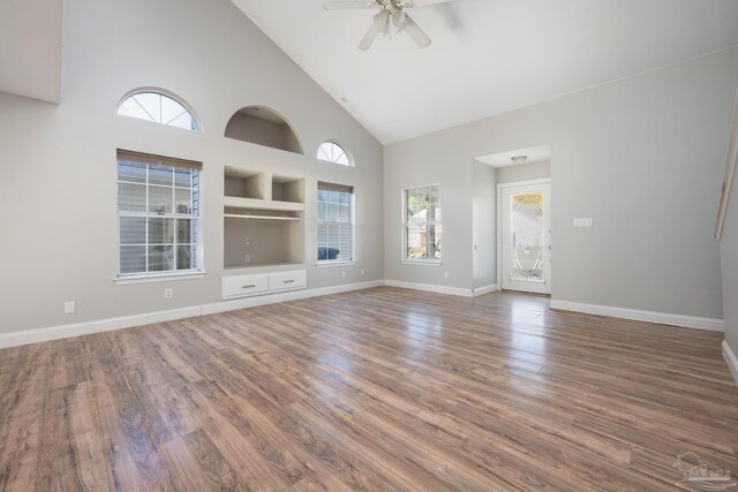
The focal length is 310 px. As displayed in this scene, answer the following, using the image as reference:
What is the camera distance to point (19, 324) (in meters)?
3.27

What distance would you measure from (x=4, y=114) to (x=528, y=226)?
7560mm

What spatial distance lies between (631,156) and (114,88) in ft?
21.5

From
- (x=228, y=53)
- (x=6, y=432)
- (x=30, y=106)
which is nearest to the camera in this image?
(x=6, y=432)

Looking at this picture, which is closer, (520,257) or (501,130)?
(501,130)

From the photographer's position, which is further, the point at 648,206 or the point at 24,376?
the point at 648,206

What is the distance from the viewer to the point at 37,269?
132 inches

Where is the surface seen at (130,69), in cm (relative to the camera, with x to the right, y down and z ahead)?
(-296, -219, 389)

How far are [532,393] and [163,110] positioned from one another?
529 centimetres

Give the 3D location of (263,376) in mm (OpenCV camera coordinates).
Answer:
(-846, 1044, 2510)

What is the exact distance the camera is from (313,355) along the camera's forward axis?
2947mm

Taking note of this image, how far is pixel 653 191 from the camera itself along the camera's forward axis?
156 inches

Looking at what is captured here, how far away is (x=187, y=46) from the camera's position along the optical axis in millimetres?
4359

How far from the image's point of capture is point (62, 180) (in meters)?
3.48

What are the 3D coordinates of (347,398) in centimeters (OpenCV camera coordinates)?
(-15, 104, 215)

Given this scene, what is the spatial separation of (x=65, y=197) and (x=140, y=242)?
89cm

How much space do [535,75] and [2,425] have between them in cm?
628

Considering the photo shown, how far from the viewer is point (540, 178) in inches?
234

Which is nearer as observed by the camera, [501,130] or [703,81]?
[703,81]

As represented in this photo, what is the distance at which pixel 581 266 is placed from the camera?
4543 mm

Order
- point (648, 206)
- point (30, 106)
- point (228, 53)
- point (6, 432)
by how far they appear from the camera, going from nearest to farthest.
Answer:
point (6, 432) → point (30, 106) → point (648, 206) → point (228, 53)

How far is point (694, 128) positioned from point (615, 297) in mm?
2228

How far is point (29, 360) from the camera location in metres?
2.87
